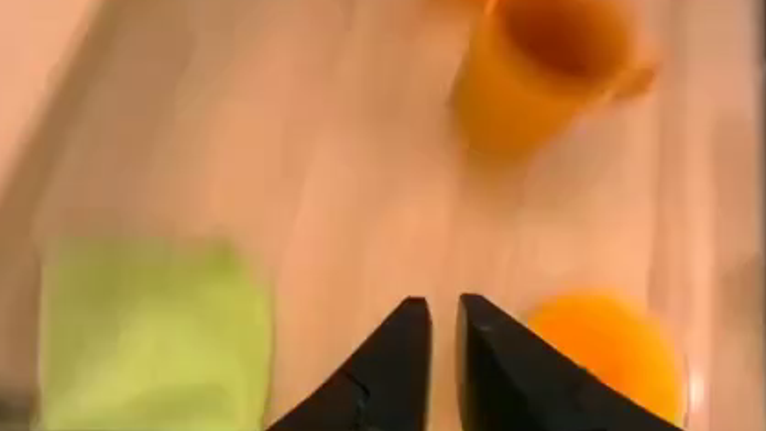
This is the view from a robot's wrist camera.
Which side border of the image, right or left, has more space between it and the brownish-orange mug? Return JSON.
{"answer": "left"}
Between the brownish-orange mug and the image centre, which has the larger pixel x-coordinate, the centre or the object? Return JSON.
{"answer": "the object"}
